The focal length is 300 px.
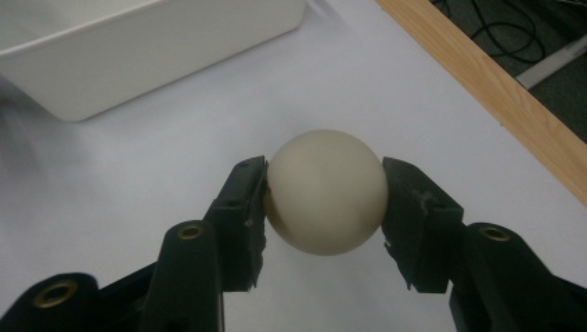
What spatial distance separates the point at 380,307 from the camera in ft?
0.794

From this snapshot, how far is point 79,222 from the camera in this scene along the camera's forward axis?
0.238 meters

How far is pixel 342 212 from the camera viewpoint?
0.088 meters

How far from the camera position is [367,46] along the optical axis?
0.351m

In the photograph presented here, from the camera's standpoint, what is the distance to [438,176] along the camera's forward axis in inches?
11.65

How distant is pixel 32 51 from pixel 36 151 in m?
0.104

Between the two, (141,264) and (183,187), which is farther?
(183,187)

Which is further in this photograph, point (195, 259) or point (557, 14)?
point (557, 14)

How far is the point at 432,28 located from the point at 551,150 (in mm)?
211

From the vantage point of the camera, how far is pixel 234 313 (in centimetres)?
22.7

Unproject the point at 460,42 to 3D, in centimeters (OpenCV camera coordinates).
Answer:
(22.5, -16.6, 40.2)

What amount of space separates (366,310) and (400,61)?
0.269m

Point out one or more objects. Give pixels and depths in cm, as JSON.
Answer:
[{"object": "white table sheet", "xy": [139, 172], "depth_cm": 25.9}, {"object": "white bin", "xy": [139, 42], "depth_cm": 23.0}, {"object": "cream ball", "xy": [326, 191], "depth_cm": 8.8}]

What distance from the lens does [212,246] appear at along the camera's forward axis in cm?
6.6

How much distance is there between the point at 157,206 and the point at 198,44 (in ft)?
0.484

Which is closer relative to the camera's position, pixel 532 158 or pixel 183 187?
pixel 183 187

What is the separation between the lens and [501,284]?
2.17 inches

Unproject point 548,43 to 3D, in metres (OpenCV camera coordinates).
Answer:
(1.157, -0.553, 1.353)
